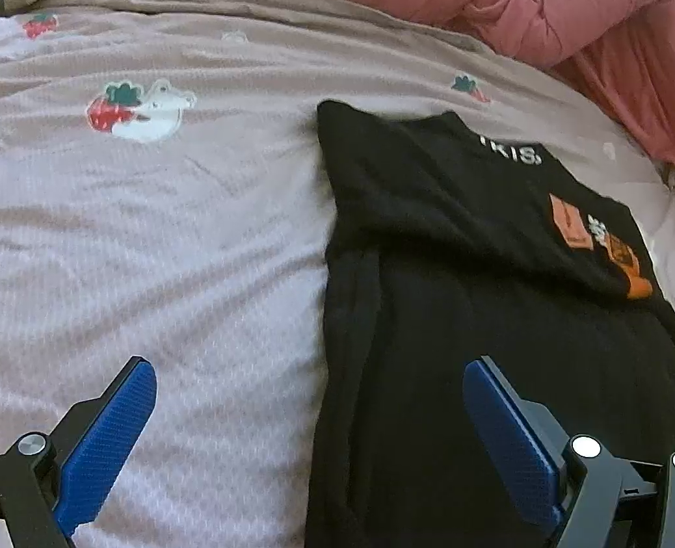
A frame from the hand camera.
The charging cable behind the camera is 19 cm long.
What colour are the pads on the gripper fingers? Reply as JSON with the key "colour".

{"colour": "blue"}

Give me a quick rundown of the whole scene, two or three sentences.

The camera looks down at a light sheet with strawberry prints, with a black piece of clothing laid out on the right side. Some pinkish-red fabric is bunched up at the top right. Two gripper fingers reach in from the bottom corners.

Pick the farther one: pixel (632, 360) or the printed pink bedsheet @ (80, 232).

pixel (632, 360)

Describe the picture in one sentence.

A dark garment with white lettering and orange patches lies partly folded on a pale printed sheet, with two blue-padded gripper fingers in the foreground.

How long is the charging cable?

The charging cable is 19 cm long.

